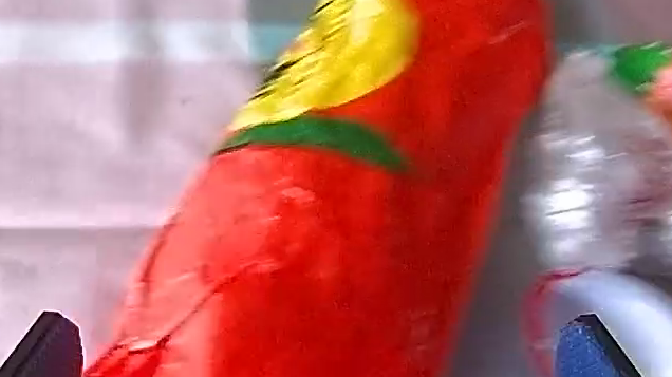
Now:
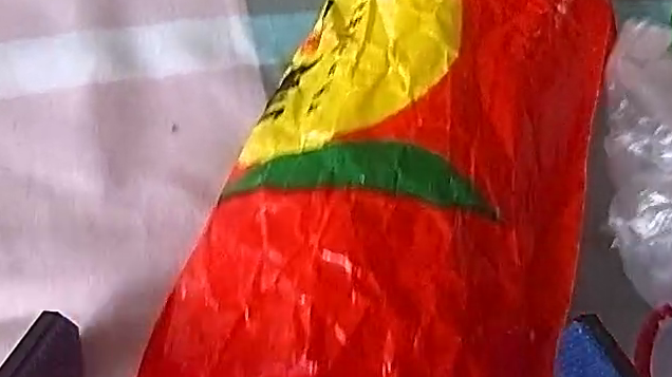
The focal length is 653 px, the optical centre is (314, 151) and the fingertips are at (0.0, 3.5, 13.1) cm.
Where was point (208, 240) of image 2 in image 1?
[202, 179]
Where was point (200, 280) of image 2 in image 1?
[192, 208]
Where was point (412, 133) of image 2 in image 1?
[366, 115]
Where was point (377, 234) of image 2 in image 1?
[331, 182]
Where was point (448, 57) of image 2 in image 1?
[402, 64]
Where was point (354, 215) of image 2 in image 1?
[316, 166]
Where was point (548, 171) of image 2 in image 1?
[474, 156]
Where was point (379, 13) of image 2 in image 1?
[353, 27]
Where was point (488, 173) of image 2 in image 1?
[423, 151]
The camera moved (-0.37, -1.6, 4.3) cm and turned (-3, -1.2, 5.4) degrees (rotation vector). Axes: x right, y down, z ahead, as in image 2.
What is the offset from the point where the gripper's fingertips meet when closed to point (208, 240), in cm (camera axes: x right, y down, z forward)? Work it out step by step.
In image 1: (202, 179)
Lens distortion: small
With the camera's turn undone = (202, 179) rotated by (3, 1.2, -5.4) degrees = (218, 155)
Disparity in y = 155 - 240 = -85 px
Pixels from centre = 155 - 151 = 4 px
Depth = (focal length * move down - pixels from centre * move ahead) / disparity = (653 * (-1.6) - 4 * 4.3) / (-85) = (-1044.8 - 17.2) / (-85) = -1062 / (-85) = 12.5 cm
Right of the camera = (x - centre x) * depth / focal length = (208 - 314) * 12.5 / 653 = -2.0 cm
Down from the camera = (y - centre y) * depth / focal length = (240 - 151) * 12.5 / 653 = 1.7 cm
Offset = (right, down, depth) - fingertips = (-2.0, 1.7, 12.5) - (0.0, 3.5, 13.1) = (-2.0, -1.8, -0.6) cm
If I closed now, would that point be between the fingertips? no
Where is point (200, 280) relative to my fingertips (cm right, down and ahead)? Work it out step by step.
In image 1: (192, 208)
Lens distortion: small
With the camera's turn undone = (192, 208) rotated by (3, 1.2, -5.4) degrees = (211, 184)
Disparity in y = 184 - 280 = -96 px
Pixels from centre = 184 - 151 = 33 px
Depth = (focal length * move down - pixels from centre * move ahead) / disparity = (653 * (-1.6) - 33 * 4.3) / (-96) = (-1044.8 - 141.9) / (-96) = -1186.7 / (-96) = 12.4 cm
Right of the camera = (x - centre x) * depth / focal length = (200 - 314) * 12.4 / 653 = -2.2 cm
Down from the camera = (y - centre y) * depth / focal length = (280 - 151) * 12.4 / 653 = 2.4 cm
Offset = (right, down, depth) - fingertips = (-2.2, 2.4, 12.4) - (0.0, 3.5, 13.1) = (-2.2, -1.1, -0.7) cm
If I closed now, would that point be between the fingertips? maybe
